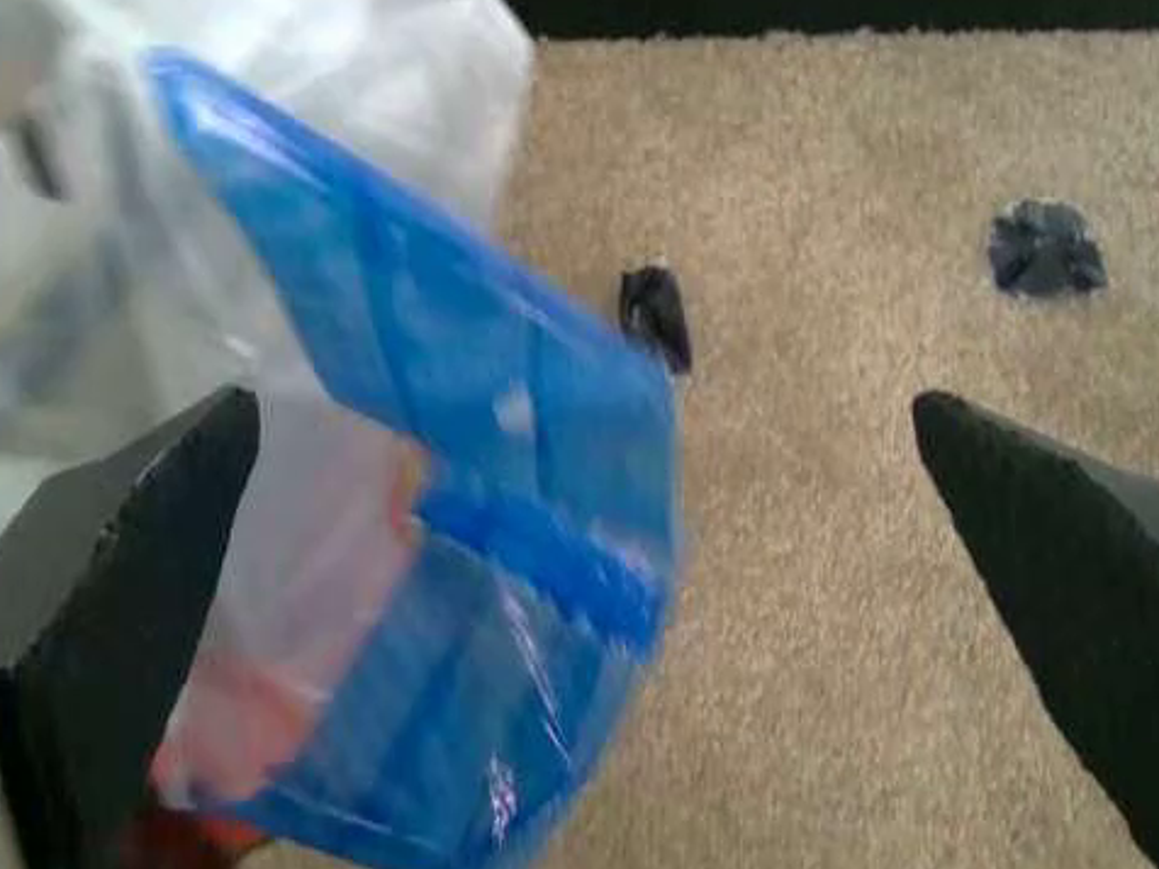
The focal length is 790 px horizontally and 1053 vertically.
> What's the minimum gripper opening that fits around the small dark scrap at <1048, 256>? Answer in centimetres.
5.6 cm.
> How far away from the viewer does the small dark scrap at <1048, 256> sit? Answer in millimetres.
430 mm.
